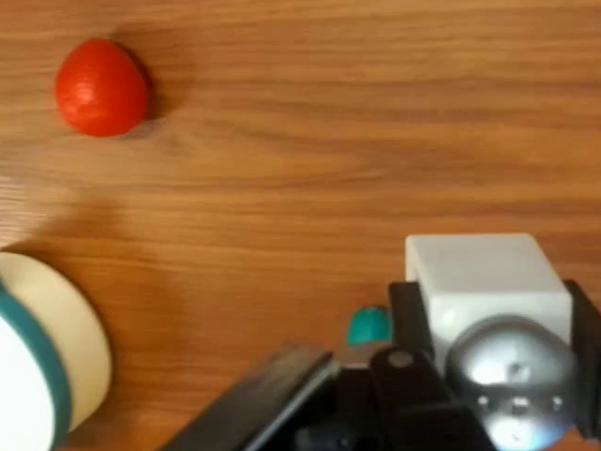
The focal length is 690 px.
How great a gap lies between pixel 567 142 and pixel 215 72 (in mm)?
174

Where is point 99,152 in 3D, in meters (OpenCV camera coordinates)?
(-0.110, -0.040, 0.396)

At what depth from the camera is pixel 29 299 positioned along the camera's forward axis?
39.1 centimetres

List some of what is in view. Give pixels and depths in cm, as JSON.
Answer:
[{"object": "saltcellar", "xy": [487, 269], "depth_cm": 15.7}, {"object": "pot", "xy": [77, 338], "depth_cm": 40.4}]

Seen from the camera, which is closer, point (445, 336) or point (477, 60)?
point (445, 336)

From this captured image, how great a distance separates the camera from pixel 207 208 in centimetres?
37.9

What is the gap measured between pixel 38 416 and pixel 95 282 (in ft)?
0.275

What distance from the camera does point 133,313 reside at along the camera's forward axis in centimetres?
42.7

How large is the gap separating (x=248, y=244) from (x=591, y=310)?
0.811ft

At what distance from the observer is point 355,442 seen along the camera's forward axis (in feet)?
0.385

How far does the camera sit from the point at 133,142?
0.385 meters

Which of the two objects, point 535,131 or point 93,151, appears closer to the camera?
point 535,131

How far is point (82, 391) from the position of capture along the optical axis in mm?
406

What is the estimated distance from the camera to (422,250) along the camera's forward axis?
17.1 centimetres

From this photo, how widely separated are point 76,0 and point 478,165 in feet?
0.735

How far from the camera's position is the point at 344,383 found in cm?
12.4

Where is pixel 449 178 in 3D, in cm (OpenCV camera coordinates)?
(7.1, -2.2, 32.2)

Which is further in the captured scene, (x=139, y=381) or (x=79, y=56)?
(x=139, y=381)
